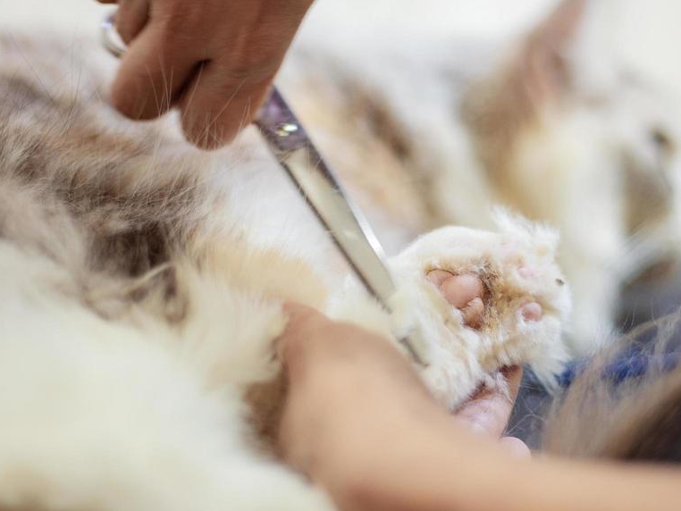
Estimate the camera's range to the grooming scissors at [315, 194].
44.0 centimetres
